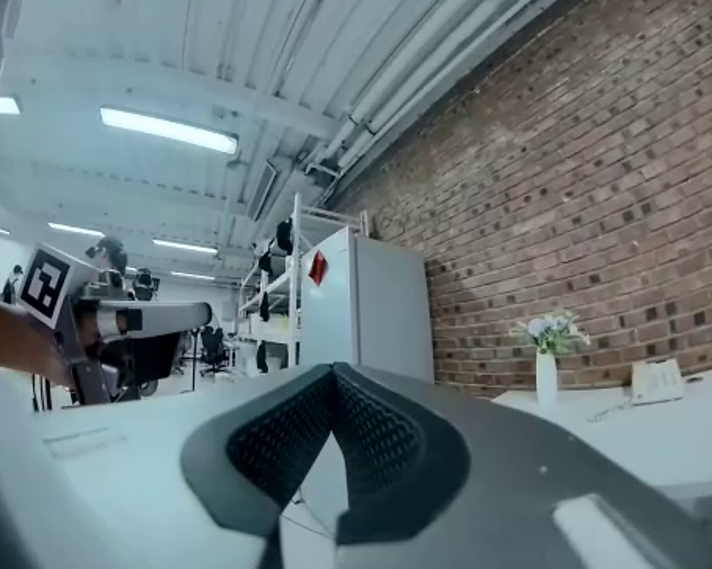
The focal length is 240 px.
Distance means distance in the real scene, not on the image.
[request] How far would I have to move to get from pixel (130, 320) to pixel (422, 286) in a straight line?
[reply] around 129.6 centimeters
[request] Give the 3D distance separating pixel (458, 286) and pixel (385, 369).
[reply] around 58.9 centimeters
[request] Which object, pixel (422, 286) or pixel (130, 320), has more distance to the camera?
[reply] pixel (422, 286)
